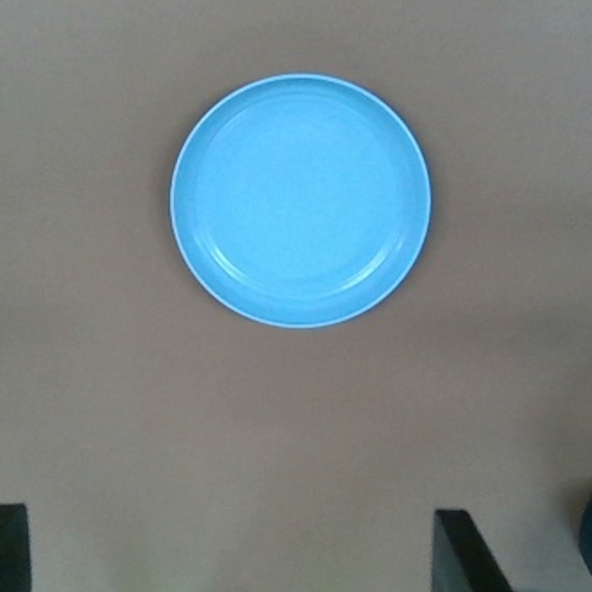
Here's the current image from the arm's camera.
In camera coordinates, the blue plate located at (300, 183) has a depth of 21.1 inches.
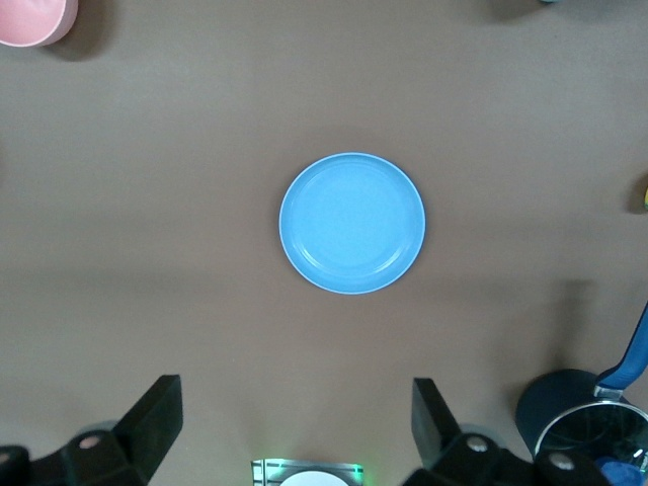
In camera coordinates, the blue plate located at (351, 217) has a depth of 21.6 inches.
